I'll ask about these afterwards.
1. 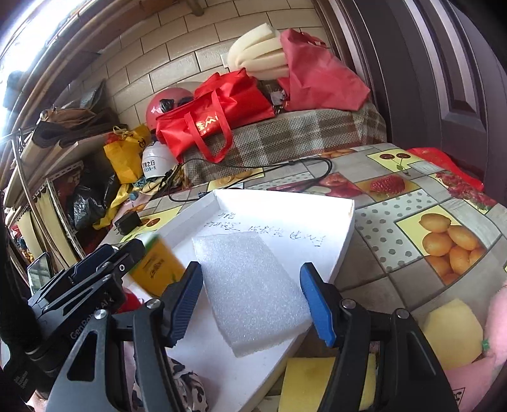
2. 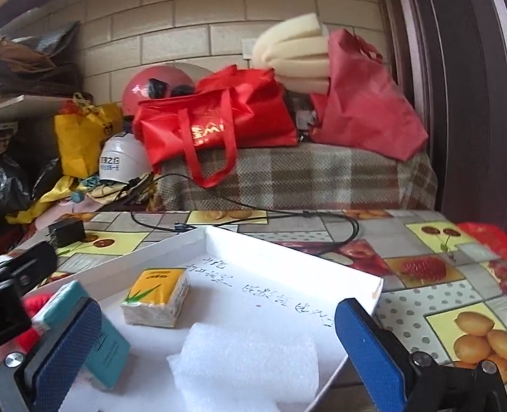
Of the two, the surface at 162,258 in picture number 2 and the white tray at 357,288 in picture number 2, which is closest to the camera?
The white tray at 357,288 in picture number 2 sits closer.
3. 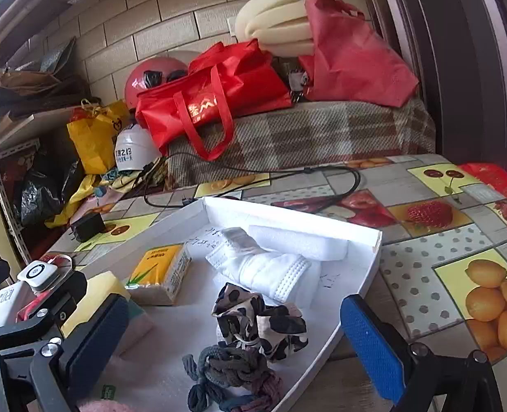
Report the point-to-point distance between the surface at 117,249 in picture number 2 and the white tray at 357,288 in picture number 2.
About 36.0 centimetres, straight-line.
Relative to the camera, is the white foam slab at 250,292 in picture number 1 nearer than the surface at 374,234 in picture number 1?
Yes.
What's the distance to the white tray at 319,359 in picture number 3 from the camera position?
11.6 centimetres.
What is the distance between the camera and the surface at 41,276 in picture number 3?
The camera is 28.4 centimetres from the surface at 41,276 in picture number 3.
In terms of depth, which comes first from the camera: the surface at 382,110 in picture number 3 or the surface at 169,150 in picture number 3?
The surface at 382,110 in picture number 3, by the look of it.
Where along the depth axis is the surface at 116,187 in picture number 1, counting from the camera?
The surface at 116,187 in picture number 1 sits about 76.3 centimetres away.
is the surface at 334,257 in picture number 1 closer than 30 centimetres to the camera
Yes.
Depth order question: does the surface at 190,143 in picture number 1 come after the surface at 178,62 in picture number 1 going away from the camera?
No.
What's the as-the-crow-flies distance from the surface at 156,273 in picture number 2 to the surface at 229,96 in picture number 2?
Best guess: 48.0 centimetres.
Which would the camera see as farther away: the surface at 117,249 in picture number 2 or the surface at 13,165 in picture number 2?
The more distant is the surface at 13,165 in picture number 2.
